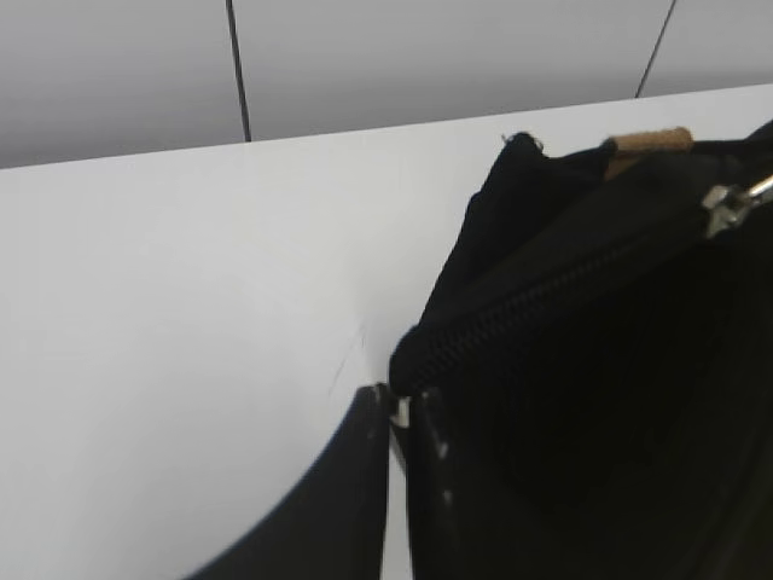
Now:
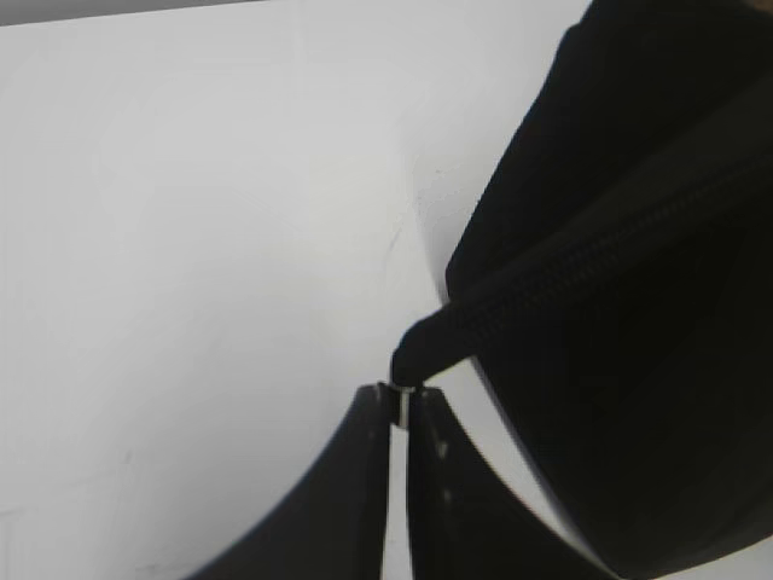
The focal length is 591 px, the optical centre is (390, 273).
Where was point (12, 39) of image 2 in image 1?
out of view
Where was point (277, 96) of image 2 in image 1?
[218, 238]
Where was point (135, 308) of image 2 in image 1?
[67, 459]
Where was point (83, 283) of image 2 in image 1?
[15, 435]
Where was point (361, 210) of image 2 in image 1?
[298, 346]
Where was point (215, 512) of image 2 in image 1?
out of view
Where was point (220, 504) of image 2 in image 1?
out of view
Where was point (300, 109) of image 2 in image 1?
[240, 250]
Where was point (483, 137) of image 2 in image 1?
[412, 272]
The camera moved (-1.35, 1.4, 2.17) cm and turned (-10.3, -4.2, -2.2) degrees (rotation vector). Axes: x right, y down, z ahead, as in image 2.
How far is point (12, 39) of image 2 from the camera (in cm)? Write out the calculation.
Match in image 1: out of view, so can't triangulate
Depth ≈ 43.3 cm
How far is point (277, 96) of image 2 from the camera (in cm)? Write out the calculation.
Match in image 1: (218, 238)
Lens distortion: small
Without the rotation = (218, 238) rotated by (10.3, 4.2, 2.2) degrees = (264, 125)
Shift in y = 125 - 96 = 29 px
Pixels from centre = 125 - 273 = -148 px
Depth = (focal length * move down - pixels from centre * move ahead) / shift = (591 * 1.4 - (-148) * 2.17) / 29 = (827.4 - (-321.16)) / 29 = 1148.56 / 29 = 39.6 cm
